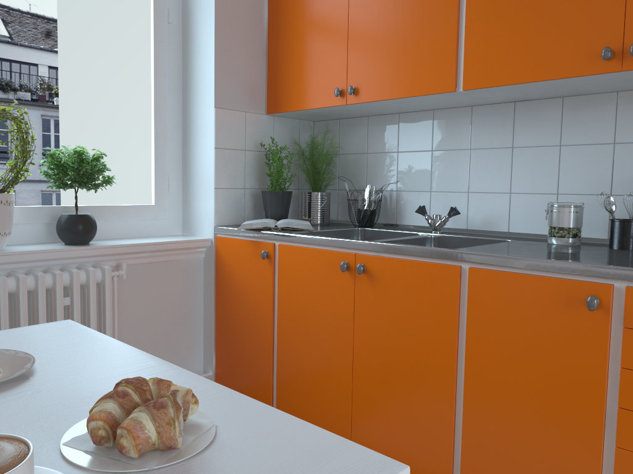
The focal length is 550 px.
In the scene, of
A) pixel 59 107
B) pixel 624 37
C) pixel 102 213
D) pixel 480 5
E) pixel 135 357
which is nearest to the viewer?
pixel 135 357

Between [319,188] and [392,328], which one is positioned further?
[319,188]

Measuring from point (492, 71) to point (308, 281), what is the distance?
40.0 inches

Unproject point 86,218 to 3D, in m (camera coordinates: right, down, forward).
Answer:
(-0.86, -0.05, 2.20)

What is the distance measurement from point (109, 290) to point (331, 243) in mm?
898

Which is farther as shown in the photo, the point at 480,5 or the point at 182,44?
the point at 182,44

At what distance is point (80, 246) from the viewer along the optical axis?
7.10ft

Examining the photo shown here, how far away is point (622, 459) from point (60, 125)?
228 centimetres

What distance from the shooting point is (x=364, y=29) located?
229 cm

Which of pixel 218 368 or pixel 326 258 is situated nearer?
pixel 326 258

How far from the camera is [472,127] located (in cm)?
236

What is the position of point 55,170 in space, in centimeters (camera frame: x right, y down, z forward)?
(-96, -24, 216)

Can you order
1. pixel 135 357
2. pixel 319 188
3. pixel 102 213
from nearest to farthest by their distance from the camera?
pixel 135 357 < pixel 102 213 < pixel 319 188

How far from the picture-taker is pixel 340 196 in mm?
2896

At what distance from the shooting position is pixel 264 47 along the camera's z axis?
2.72 meters

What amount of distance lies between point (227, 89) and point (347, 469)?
2.26 meters

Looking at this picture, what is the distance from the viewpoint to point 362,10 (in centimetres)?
230

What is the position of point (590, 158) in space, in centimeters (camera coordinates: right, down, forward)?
(108, -27, 204)

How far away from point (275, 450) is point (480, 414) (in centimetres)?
127

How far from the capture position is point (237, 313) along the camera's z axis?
2.48 m

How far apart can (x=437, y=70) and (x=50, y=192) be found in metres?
1.63

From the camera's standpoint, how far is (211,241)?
8.51 ft

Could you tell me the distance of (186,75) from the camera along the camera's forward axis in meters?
2.67
